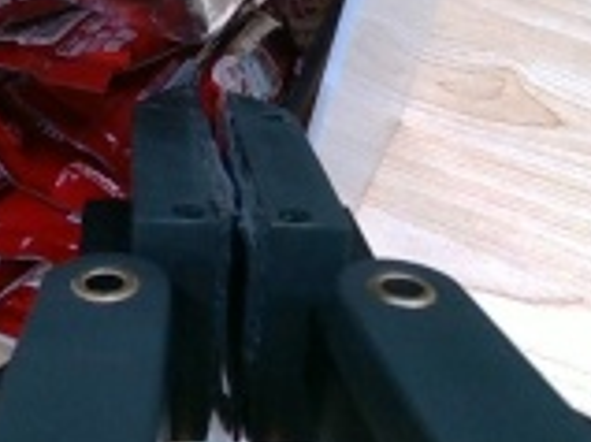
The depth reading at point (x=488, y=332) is 7.2 cm.
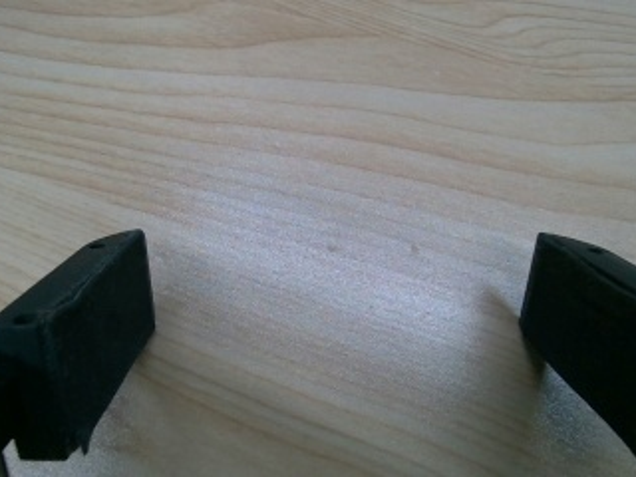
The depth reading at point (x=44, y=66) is 13.2 cm.
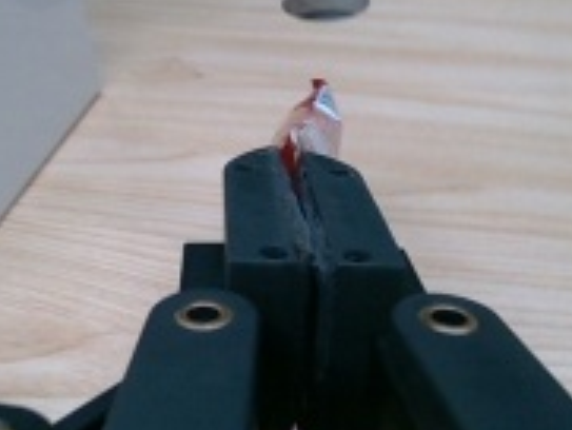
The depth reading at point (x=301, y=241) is 8.9 cm.
